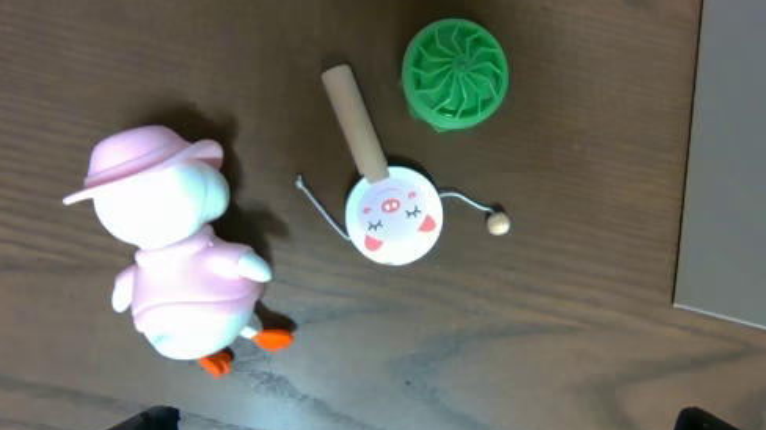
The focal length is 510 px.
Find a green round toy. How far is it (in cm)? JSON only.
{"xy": [454, 71], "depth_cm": 23.9}
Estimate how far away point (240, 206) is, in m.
0.258
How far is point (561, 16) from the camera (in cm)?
27.4
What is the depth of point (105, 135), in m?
0.247
